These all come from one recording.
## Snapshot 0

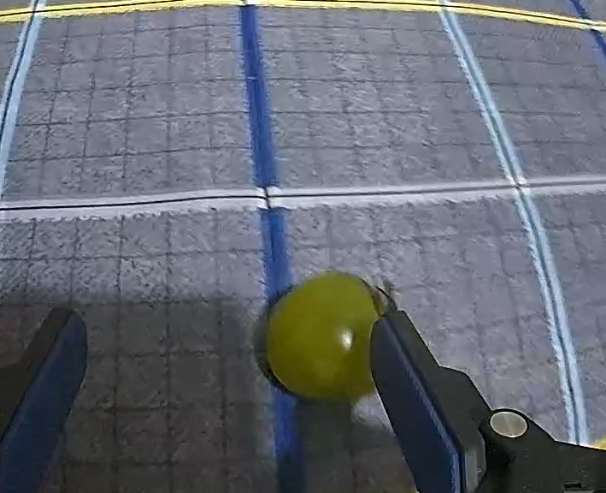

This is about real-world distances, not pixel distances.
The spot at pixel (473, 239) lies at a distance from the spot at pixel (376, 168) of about 0.05 m.
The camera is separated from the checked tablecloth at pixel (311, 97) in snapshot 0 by 0.21 m.
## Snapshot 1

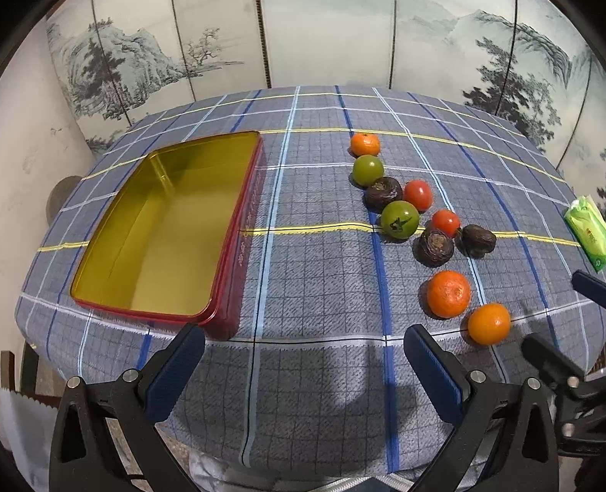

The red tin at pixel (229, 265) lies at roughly 0.16 m from the camera.
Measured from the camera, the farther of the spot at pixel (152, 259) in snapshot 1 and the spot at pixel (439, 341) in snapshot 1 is the spot at pixel (152, 259) in snapshot 1.
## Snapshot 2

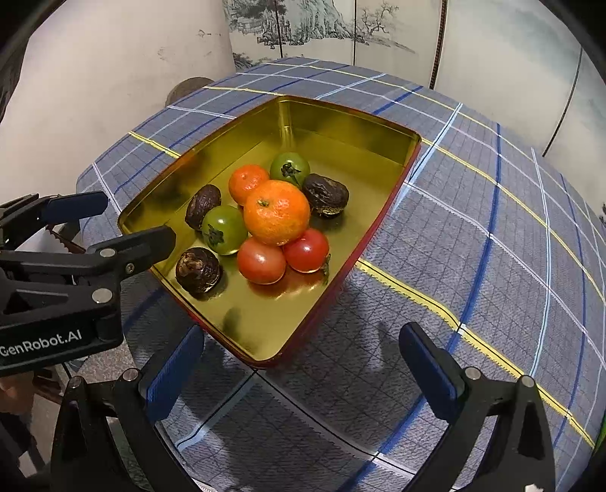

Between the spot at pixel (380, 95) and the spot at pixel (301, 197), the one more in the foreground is the spot at pixel (301, 197).
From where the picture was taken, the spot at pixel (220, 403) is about 0.12 m away.
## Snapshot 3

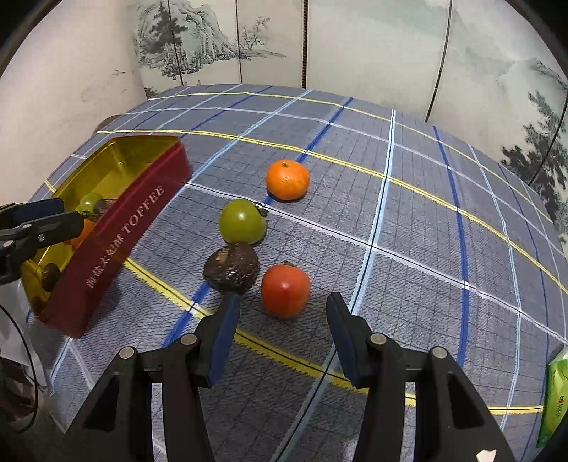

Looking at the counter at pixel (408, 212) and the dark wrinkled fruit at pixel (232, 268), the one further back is the counter.
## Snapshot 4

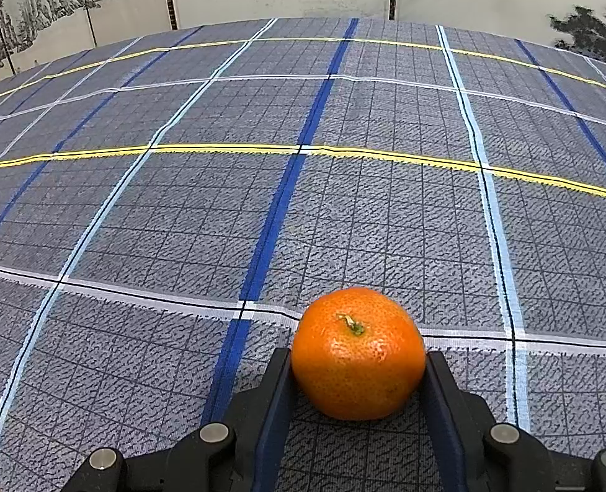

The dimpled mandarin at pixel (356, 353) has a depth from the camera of 0.10 m.
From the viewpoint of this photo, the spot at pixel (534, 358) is 0.12 m away.
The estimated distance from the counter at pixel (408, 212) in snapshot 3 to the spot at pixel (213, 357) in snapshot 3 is 0.22 m.
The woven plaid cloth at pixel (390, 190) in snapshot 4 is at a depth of 0.18 m.
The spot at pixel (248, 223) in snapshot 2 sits 0.13 m from the camera.
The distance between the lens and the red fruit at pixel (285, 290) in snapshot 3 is 0.13 m.
